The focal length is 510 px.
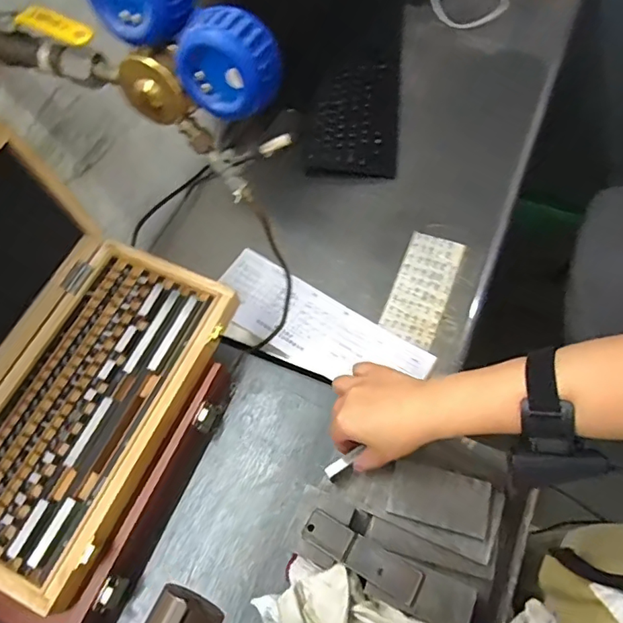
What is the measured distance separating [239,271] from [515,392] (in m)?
0.433

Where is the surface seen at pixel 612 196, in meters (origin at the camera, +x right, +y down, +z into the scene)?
(0.624, -0.238, 1.059)

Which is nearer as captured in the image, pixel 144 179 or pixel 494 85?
pixel 144 179

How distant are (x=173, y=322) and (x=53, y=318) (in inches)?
5.09

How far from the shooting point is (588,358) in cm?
36.3

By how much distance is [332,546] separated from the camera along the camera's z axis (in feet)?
1.486

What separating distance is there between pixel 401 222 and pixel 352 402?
0.391m

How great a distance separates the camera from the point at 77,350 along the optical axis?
546 mm

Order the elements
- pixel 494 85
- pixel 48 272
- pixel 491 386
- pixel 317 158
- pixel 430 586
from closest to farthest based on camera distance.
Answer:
pixel 491 386, pixel 430 586, pixel 48 272, pixel 317 158, pixel 494 85

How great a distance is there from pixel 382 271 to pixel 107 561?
490 millimetres

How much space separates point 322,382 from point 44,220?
387 mm

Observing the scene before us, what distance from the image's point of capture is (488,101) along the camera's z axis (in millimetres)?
1167

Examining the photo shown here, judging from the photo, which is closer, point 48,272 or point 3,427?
point 3,427

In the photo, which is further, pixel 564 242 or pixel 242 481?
pixel 564 242

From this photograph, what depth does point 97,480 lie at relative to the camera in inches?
19.22

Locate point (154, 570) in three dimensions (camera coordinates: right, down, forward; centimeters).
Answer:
(-16.1, 26.6, 52.6)

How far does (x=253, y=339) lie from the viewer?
0.673 m

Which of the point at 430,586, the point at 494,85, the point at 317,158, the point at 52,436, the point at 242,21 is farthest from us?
the point at 494,85

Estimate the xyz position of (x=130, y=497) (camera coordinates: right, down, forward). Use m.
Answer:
(-0.173, 0.178, 0.489)

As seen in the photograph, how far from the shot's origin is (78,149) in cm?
56.5

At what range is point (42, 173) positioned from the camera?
492 mm

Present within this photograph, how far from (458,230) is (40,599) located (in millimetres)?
644

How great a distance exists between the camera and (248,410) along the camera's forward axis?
591 millimetres
